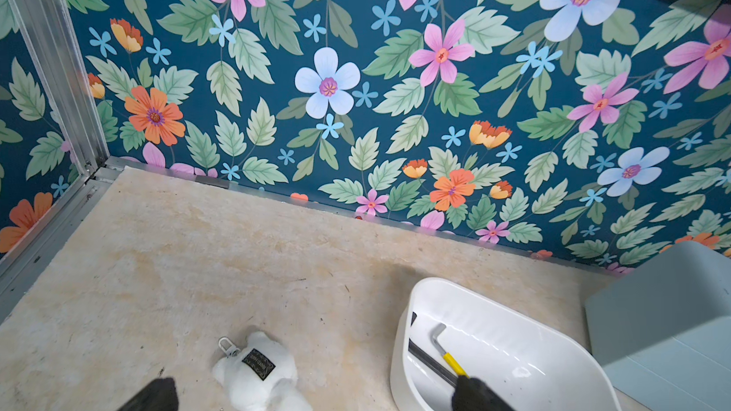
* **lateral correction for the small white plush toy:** left
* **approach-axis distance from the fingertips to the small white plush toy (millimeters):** 129
